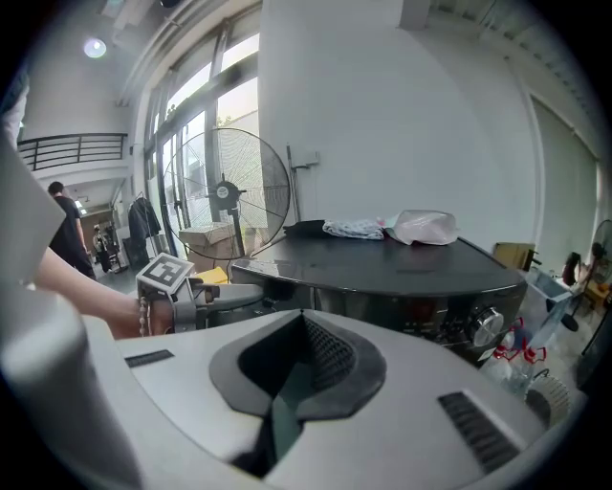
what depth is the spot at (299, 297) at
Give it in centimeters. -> 22.9 centimeters
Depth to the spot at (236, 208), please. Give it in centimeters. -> 88.6 centimeters
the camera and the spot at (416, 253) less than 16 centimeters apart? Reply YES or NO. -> NO
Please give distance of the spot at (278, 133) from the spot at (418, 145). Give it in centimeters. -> 90.6 centimeters
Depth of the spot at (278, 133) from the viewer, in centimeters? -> 87.1 centimeters
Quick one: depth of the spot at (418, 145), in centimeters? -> 62.2 centimeters
